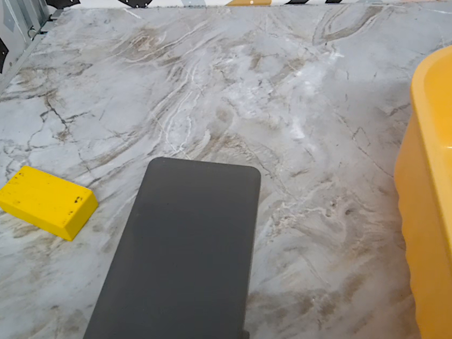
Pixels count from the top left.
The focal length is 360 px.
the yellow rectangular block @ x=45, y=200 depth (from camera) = 22.6 centimeters.
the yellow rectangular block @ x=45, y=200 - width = 3.2 centimeters.
